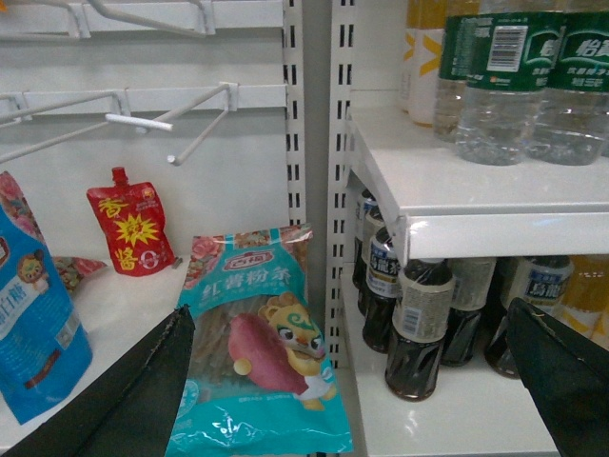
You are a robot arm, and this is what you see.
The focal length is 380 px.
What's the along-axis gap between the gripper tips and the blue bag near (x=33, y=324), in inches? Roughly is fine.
8 in

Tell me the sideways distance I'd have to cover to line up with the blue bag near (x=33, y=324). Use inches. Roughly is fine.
left: 11 in

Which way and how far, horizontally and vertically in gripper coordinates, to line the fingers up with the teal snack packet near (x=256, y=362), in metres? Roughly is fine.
left: 0.07 m, down: 0.24 m

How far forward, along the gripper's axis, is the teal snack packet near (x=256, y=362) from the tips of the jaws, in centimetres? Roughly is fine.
20 cm

